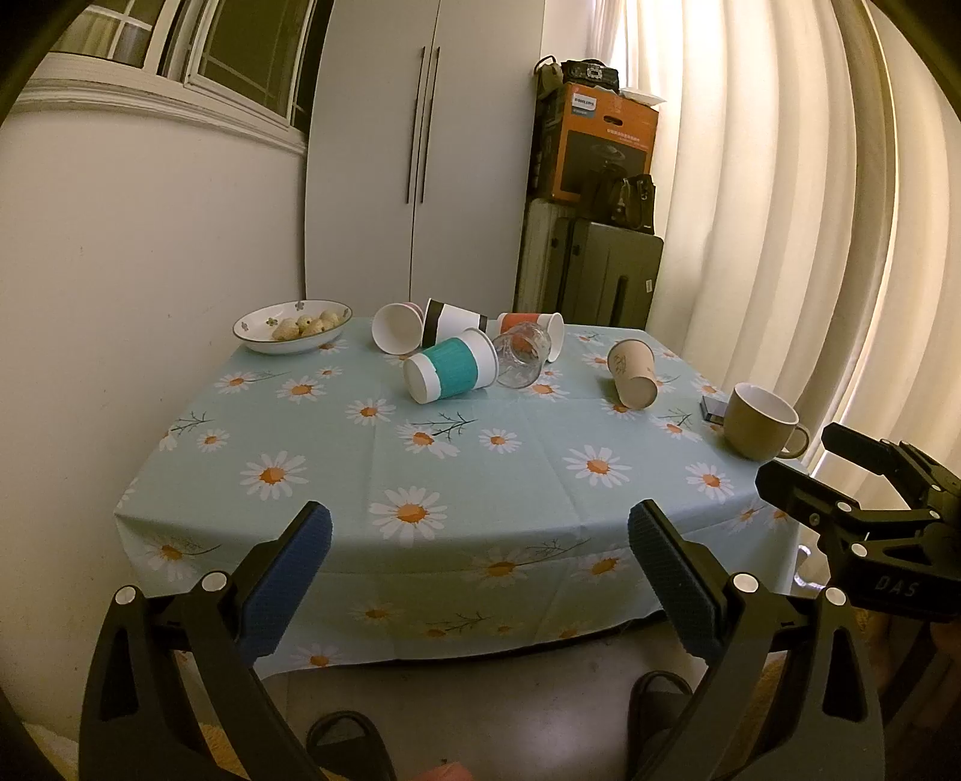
**Question:** What size is the teal-banded paper cup at (462, 364) along its longest edge? No need to be exact. Reply in plain English.
**Answer:** It's 11 centimeters long.

**Question:** Give me the range from the camera to the teal-banded paper cup at (462, 364). No need to be exact. Reply in plain English.
**Answer:** Maybe 41 centimeters.

**Question:** Looking at the picture, what's the actual width of the teal-banded paper cup at (462, 364)? No need to be exact. Reply in plain English.
**Answer:** 6 centimeters wide.

**Question:** Report the point-to-point distance between the plate at (255, 329) and the teal-banded paper cup at (462, 364). No need to be exact. Reply in plain English.
**Answer:** They're about 40 centimeters apart.

